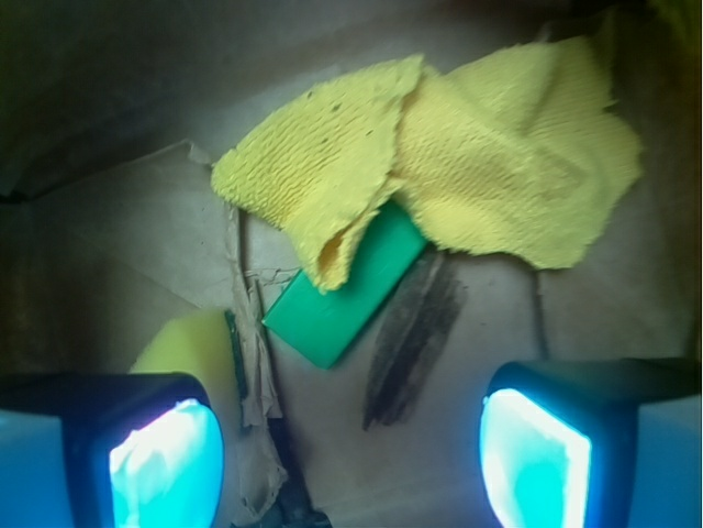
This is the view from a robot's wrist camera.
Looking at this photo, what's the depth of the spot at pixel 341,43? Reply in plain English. The spot at pixel 341,43 sits 0.128m from the camera.
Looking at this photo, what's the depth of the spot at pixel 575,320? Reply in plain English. The spot at pixel 575,320 sits 0.126m from the camera.
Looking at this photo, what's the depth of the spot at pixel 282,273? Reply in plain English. The spot at pixel 282,273 sits 0.135m from the camera.
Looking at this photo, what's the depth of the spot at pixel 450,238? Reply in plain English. The spot at pixel 450,238 sits 0.109m from the camera.
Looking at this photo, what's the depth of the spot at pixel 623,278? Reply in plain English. The spot at pixel 623,278 sits 0.125m from the camera.
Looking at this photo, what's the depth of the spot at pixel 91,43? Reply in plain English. The spot at pixel 91,43 sits 0.101m from the camera.
